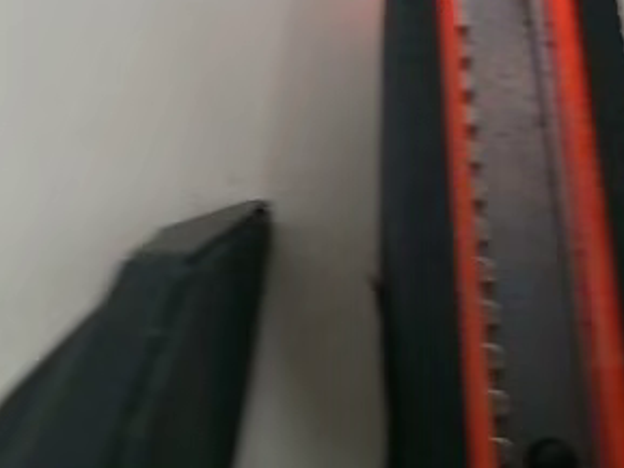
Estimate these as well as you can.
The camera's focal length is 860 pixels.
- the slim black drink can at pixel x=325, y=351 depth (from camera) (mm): Not in view.
